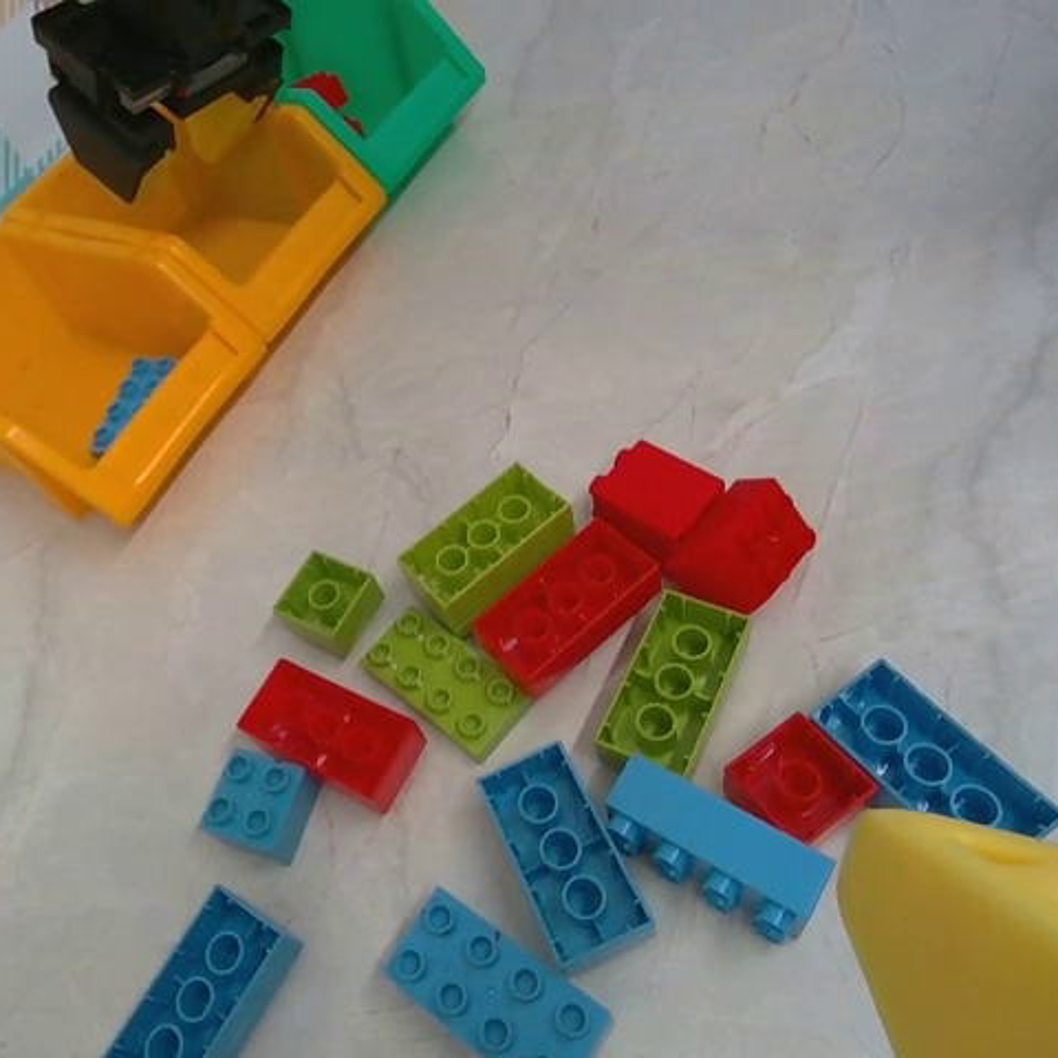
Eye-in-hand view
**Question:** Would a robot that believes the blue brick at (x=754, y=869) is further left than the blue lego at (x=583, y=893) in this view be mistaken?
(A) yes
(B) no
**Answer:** (A) yes

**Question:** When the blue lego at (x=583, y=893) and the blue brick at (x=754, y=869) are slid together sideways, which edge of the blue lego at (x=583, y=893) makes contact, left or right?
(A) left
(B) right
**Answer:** (B) right

